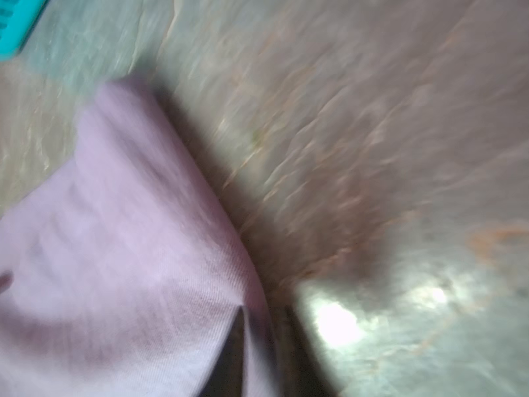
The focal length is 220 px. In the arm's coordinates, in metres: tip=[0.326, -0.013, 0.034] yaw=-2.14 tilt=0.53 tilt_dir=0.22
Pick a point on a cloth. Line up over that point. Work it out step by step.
Cloth: at (99, 291)
Where the gripper would land: (279, 292)
Offset right in the image: about -0.106 m
Offset up in the image: about -0.009 m
Image right, in the arm's axes = (cos(yaw), sin(yaw)) = (cos(-2.14), sin(-2.14)) = (-0.539, -0.842)
Image up, in the arm's axes = (-sin(yaw), cos(yaw)) = (0.842, -0.539)
Move = offset right * image right + offset up * image up = -0.106 * (-0.539, -0.842) + (-0.009) * (0.842, -0.539) = (0.050, 0.094) m
Goal = tip + move = (0.326, -0.013) + (0.050, 0.094) = (0.376, 0.081) m
Length of the move = sqrt(0.050^2 + 0.094^2) = 0.106 m
Lined up before the move (within 0.02 m)? 0.106 >= 0.02, so no
